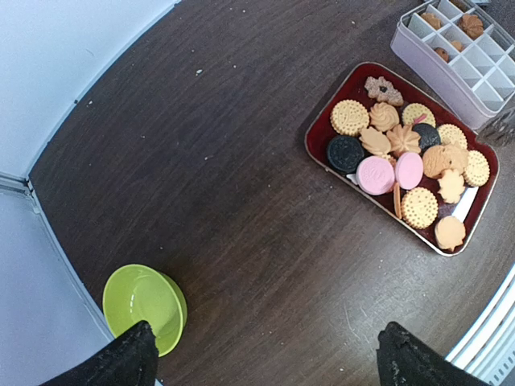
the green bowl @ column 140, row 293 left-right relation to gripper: Left
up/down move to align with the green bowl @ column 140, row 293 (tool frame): 0.15 metres down
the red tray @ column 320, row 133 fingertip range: 0.27 metres
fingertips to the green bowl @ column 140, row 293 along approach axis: 0.17 metres
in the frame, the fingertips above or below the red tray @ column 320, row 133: Below
